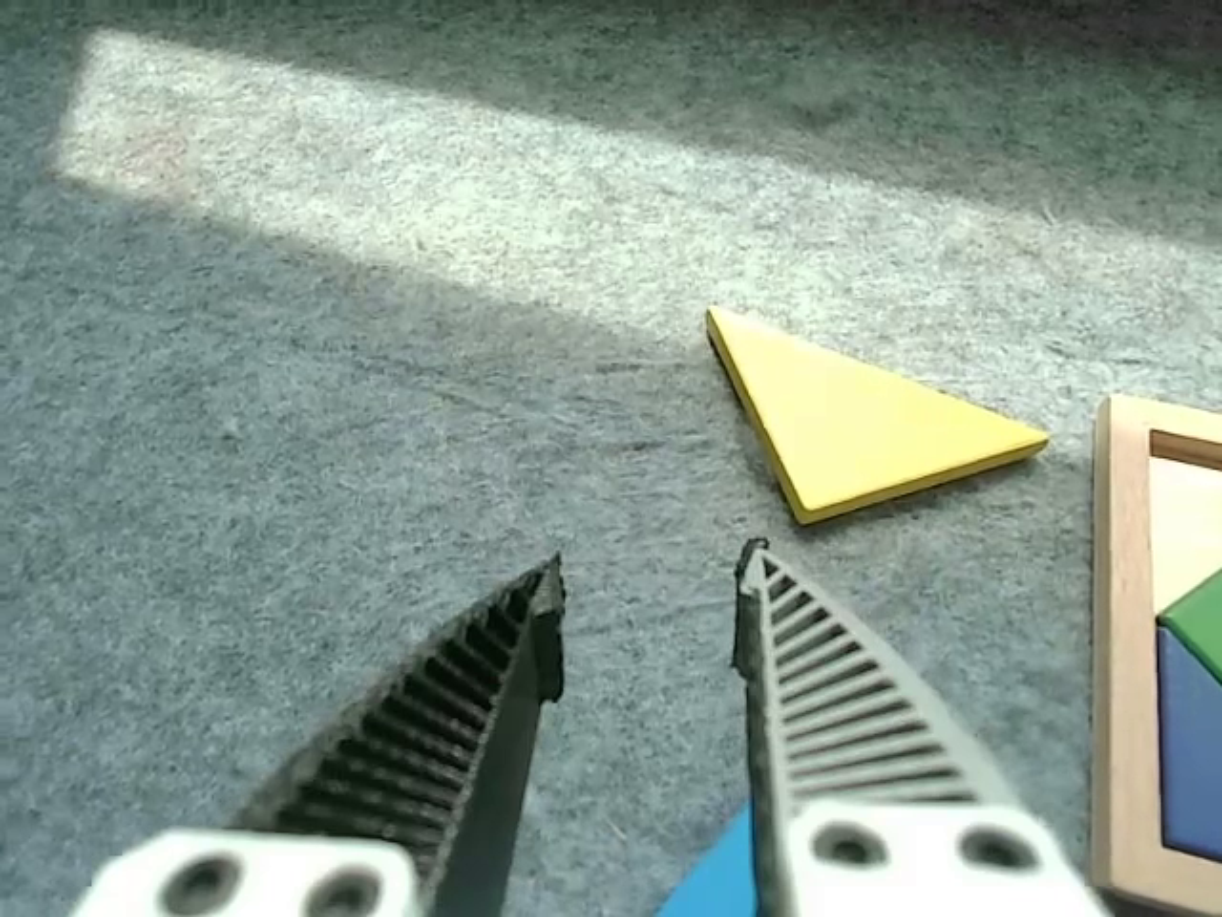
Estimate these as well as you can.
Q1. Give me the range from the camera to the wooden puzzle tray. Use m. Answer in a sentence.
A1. I'd say 0.210 meters.

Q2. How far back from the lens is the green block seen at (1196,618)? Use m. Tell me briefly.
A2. Somewhere near 0.192 meters.

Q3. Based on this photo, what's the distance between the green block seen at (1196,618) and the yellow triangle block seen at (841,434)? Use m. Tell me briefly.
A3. Roughly 0.087 meters in a straight line.

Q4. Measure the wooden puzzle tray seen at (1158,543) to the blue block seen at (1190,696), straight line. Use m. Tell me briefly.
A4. Around 0.040 meters.

